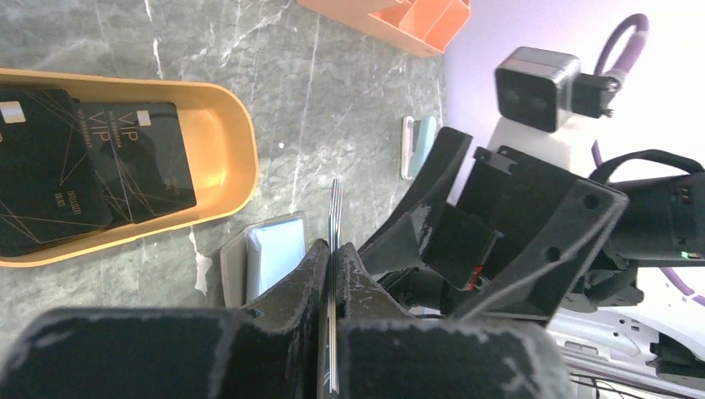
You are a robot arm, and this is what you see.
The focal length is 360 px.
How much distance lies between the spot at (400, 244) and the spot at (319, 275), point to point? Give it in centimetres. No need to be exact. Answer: about 14cm
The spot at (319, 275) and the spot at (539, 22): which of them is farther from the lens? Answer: the spot at (539, 22)
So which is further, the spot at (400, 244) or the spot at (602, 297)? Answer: the spot at (602, 297)
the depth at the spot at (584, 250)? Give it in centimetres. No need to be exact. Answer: about 19cm
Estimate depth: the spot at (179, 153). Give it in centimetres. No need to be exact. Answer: about 29cm
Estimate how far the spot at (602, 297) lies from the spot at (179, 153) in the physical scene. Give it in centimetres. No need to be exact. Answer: about 37cm
